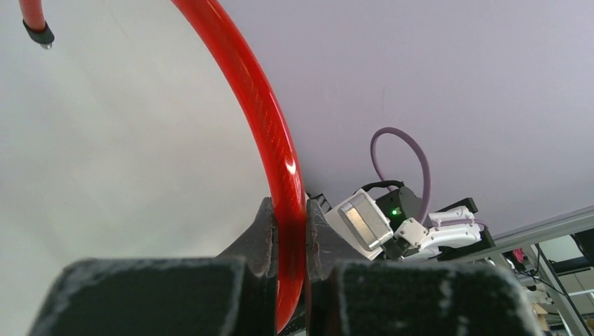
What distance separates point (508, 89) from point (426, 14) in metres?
0.226

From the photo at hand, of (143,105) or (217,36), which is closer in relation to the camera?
(217,36)

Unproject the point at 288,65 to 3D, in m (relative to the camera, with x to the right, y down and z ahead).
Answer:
(-0.028, -0.263, 0.766)

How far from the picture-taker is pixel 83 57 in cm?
50.3

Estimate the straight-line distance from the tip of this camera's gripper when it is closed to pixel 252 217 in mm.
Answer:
494

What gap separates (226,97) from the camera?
2.468ft

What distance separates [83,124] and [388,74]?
1.958ft

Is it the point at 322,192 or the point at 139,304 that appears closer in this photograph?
the point at 139,304

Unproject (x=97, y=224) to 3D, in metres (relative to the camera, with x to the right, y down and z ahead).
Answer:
(-0.273, 0.075, 0.403)

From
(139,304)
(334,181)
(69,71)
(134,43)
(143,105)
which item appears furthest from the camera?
(334,181)

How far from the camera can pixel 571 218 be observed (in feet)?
2.062

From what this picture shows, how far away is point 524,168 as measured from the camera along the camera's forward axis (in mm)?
642

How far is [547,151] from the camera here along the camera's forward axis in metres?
0.614

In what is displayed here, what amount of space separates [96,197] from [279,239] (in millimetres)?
412

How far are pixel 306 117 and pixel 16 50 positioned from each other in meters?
0.564

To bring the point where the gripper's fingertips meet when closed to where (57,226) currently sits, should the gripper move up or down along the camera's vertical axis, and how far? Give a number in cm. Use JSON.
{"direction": "down", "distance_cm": 5.4}

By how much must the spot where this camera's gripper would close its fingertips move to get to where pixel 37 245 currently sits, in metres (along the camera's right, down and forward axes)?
(-0.302, 0.071, 0.197)

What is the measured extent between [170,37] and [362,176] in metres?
0.579

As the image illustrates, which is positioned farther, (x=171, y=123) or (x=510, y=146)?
(x=510, y=146)

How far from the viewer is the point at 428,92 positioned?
664mm

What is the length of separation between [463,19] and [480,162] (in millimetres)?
306

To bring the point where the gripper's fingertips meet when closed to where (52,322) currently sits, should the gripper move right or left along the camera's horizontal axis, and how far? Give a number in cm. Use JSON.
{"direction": "left", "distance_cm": 2.2}

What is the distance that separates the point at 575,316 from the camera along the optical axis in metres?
0.792

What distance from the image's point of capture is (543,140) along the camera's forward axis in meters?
0.611

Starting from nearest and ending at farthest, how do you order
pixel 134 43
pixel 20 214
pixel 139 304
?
pixel 139 304, pixel 20 214, pixel 134 43

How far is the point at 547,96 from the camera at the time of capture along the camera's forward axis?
0.583 m

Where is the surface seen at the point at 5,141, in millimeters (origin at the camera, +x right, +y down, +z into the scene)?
(-364, -34, 370)
